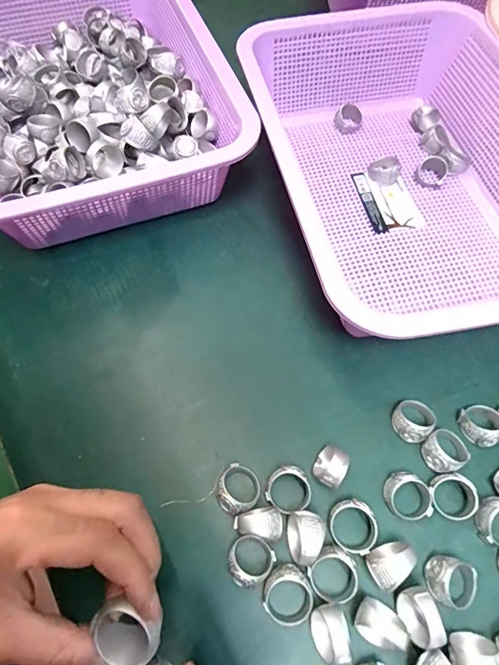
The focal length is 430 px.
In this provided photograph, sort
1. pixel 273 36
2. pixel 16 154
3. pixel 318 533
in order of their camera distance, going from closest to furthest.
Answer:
pixel 318 533 → pixel 16 154 → pixel 273 36

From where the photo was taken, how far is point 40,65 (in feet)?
1.143

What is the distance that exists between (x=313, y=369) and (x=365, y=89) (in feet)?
0.968

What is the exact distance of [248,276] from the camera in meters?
0.343

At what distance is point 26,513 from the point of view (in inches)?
6.71

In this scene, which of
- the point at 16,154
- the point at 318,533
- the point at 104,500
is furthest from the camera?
the point at 16,154

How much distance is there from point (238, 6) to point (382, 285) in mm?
463

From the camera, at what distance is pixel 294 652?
0.240m

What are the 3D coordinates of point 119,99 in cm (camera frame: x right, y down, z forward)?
(-9.8, -17.7, 30.9)

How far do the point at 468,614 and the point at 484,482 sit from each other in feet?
0.238

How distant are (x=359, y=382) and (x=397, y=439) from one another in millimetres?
44

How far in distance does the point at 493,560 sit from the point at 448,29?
0.422m

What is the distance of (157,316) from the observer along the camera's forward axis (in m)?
0.324

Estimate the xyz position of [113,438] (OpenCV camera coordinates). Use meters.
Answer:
(-0.089, 0.068, 0.281)

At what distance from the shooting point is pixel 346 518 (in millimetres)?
268

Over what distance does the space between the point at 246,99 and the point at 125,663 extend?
33.9 cm

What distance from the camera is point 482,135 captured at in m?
0.369

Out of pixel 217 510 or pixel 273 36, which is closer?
pixel 217 510

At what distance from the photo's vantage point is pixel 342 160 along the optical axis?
1.291 feet

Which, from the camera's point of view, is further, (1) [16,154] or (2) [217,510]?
(1) [16,154]

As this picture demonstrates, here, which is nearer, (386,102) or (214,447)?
(214,447)

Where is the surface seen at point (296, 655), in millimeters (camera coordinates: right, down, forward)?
(24, 170, 239)

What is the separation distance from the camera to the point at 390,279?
0.337m
